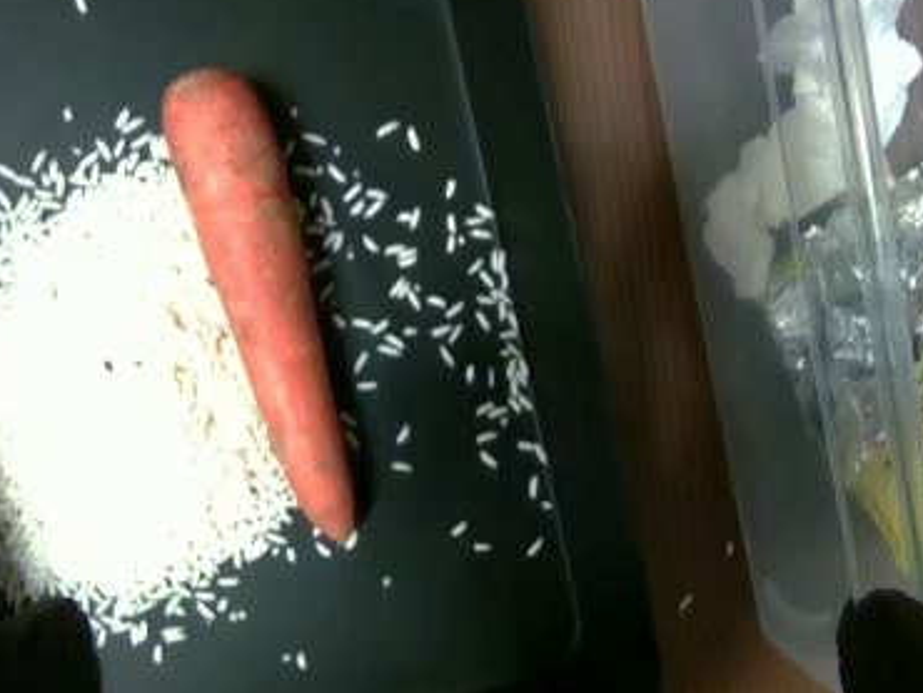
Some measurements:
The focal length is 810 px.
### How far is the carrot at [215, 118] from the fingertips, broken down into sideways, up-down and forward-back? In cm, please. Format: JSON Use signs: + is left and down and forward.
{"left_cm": 6.5, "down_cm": -3.4, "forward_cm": 15.0}

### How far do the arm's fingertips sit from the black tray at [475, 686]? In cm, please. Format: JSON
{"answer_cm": 18.7}

